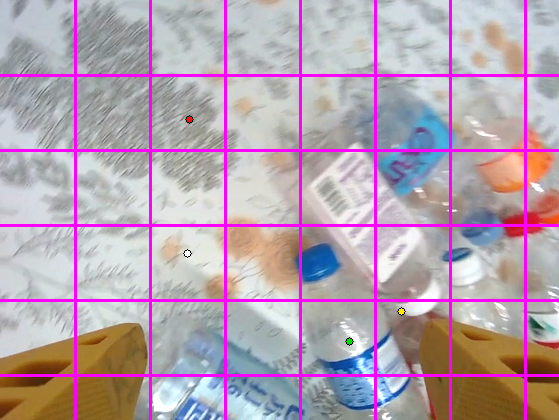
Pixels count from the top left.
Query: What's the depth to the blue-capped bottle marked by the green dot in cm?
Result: That's 23.4 cm.
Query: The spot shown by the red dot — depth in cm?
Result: About 24.5 cm from the camera.
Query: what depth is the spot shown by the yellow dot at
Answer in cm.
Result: I'd say 27.6 cm.
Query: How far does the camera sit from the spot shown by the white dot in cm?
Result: Depth: 24.2 cm.
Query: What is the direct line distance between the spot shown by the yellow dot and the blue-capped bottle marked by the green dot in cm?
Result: That's roughly 6.6 cm.
